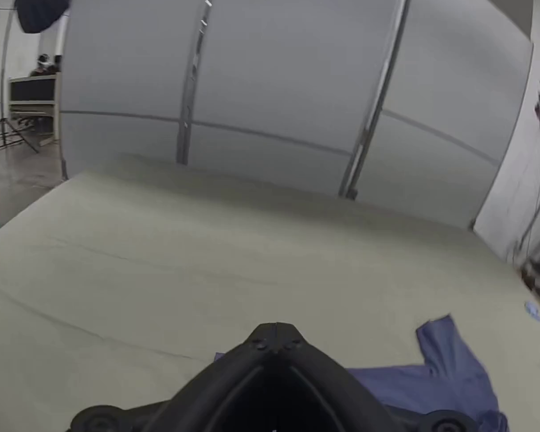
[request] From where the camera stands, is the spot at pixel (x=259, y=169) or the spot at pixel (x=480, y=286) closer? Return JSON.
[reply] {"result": "spot at pixel (x=480, y=286)"}
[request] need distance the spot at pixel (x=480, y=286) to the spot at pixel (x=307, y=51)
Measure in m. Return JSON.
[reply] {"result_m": 1.333}
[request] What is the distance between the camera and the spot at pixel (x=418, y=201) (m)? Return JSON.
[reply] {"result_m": 1.527}
